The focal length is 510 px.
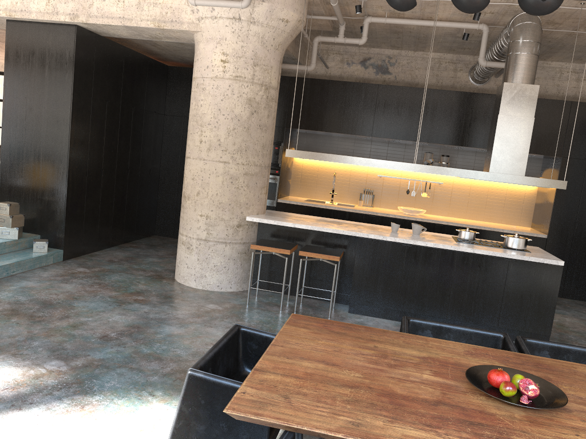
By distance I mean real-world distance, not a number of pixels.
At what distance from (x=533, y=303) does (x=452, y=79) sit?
15.9 feet

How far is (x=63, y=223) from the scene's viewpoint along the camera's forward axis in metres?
6.62

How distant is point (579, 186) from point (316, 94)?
4.35 m

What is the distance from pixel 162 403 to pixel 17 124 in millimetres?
4885

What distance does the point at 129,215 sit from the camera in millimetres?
8247

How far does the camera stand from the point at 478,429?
197 centimetres

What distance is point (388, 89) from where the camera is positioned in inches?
322

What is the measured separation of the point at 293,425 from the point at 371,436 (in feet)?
0.92

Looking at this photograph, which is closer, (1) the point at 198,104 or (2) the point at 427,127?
(1) the point at 198,104

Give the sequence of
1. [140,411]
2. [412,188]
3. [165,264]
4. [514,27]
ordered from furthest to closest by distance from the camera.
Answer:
[412,188] > [165,264] > [514,27] > [140,411]

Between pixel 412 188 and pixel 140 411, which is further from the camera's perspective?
pixel 412 188

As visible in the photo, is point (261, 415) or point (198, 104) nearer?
point (261, 415)

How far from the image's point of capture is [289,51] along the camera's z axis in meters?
7.94

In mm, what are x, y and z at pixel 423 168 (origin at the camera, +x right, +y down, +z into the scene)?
(1479, -573, 5742)

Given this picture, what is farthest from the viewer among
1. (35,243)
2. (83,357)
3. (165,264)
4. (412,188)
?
(412,188)

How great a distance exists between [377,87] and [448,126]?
51.3 inches

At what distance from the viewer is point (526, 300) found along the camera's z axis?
5.46 m

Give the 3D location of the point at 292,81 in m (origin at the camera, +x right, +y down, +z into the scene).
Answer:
(-0.01, -2.30, 8.46)

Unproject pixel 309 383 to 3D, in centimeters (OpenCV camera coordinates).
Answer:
(7, 71, 220)

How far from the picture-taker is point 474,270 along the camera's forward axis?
5532 mm

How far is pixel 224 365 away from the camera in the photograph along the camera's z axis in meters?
2.63

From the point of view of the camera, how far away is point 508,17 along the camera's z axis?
6.53 meters

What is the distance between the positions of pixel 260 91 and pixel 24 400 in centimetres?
403
